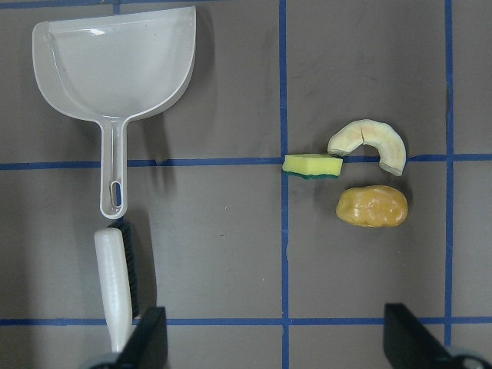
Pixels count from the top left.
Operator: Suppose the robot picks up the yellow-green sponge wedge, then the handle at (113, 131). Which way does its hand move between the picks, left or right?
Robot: left
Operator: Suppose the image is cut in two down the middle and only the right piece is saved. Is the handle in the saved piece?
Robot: no
